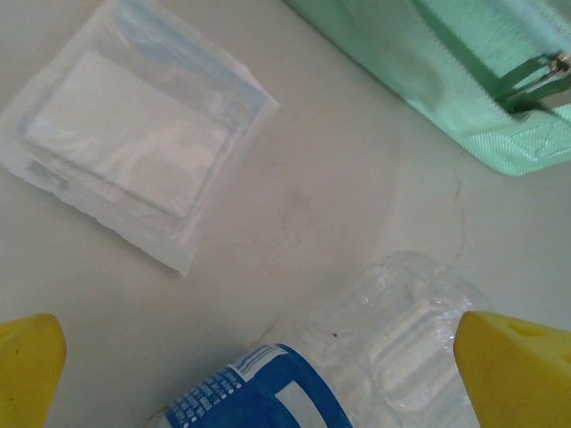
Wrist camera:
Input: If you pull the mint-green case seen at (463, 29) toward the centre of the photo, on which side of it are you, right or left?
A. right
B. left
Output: B
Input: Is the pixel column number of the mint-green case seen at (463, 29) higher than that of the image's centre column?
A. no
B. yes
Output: B
